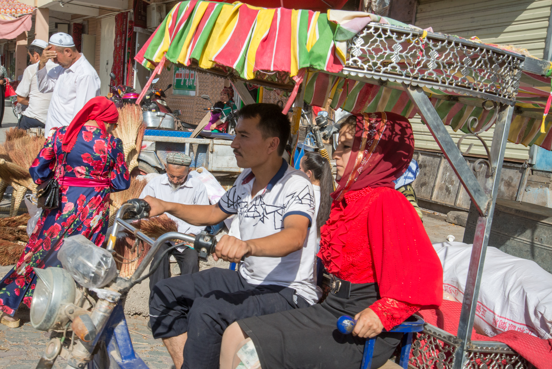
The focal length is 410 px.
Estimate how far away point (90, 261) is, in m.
1.55
